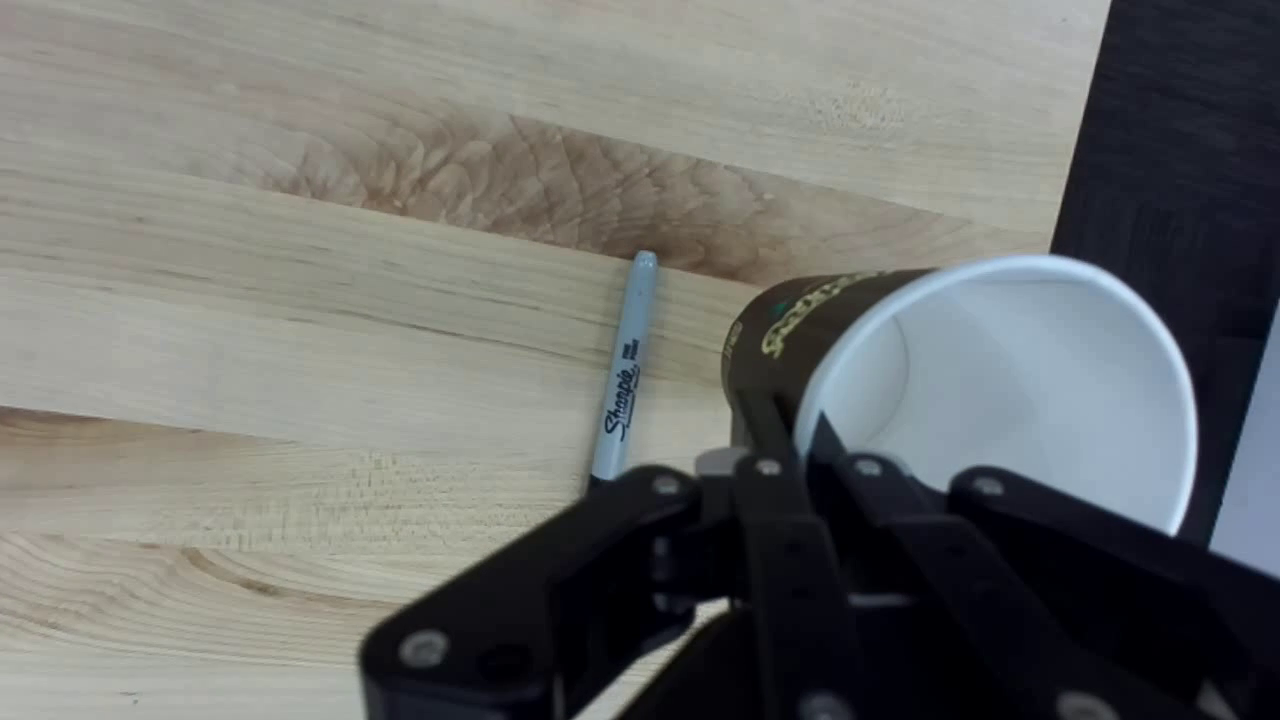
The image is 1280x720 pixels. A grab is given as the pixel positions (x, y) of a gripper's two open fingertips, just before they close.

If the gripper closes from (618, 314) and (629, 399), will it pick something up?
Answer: No

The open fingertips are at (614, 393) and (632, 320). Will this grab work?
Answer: No

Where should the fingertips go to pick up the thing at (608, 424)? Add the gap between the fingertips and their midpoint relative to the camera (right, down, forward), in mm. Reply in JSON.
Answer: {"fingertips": [[581, 349], [665, 365]], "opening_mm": 33, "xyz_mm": [-8, -2, 281]}

